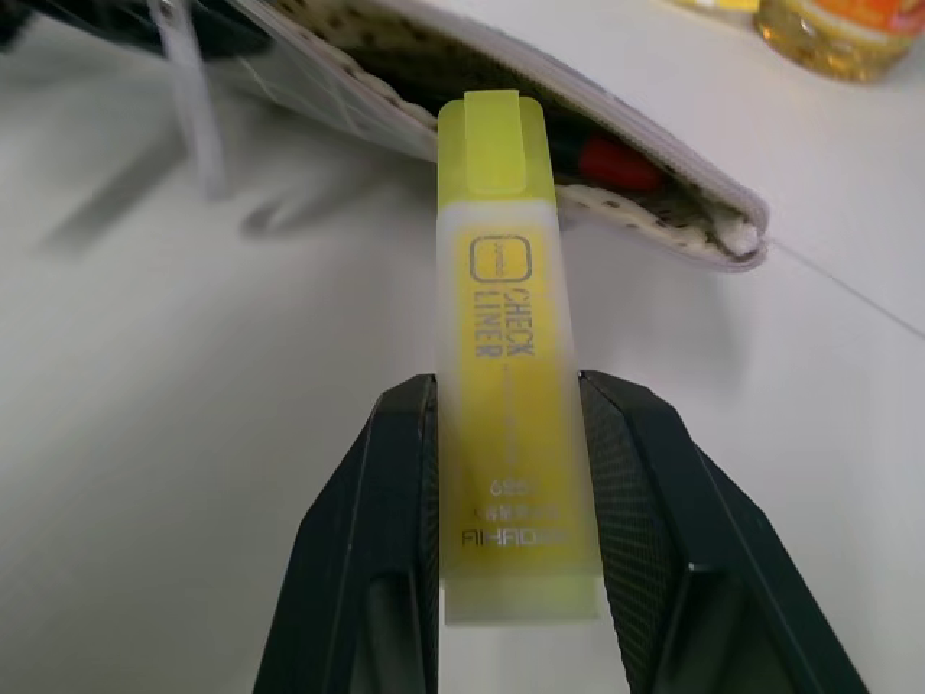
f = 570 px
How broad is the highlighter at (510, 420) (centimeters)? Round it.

2

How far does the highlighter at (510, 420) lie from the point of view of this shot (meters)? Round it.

0.09

